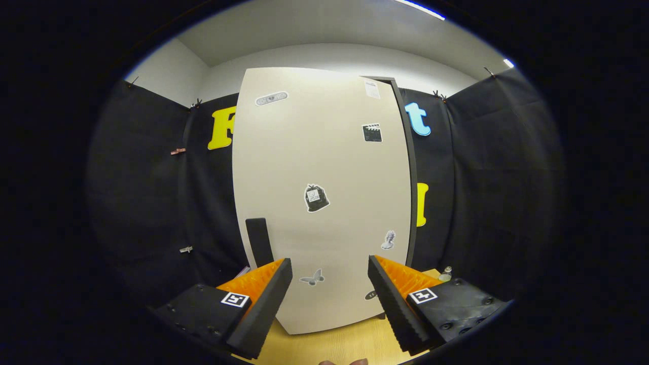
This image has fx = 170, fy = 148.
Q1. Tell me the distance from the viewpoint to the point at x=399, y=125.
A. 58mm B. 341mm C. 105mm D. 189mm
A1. B

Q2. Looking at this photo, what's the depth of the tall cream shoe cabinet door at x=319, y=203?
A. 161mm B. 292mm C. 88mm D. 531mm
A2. B

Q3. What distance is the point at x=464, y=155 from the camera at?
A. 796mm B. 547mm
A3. A

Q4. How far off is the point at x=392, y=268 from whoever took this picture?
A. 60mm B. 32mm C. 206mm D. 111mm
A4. D

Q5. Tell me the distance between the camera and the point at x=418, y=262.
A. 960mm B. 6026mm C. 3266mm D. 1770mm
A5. A

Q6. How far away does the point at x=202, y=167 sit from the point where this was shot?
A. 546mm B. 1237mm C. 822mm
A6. C

